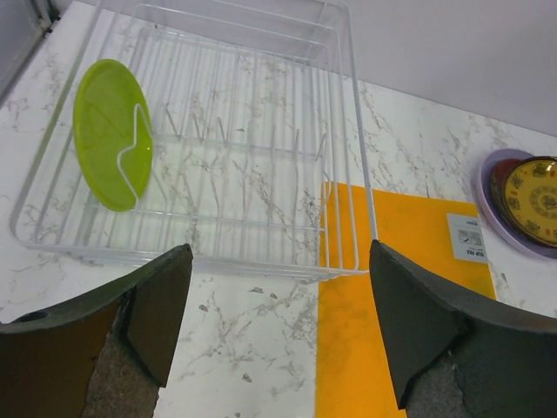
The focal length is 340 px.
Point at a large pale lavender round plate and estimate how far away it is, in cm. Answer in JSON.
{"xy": [513, 237], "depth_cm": 48.9}
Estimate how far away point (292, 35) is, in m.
0.534
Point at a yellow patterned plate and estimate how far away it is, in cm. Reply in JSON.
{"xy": [531, 183], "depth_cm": 53.6}
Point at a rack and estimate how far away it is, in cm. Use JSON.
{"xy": [248, 91], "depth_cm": 52.3}
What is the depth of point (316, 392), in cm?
36.0
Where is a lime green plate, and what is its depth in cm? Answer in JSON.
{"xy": [109, 91], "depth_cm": 32.6}
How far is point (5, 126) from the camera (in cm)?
40.6
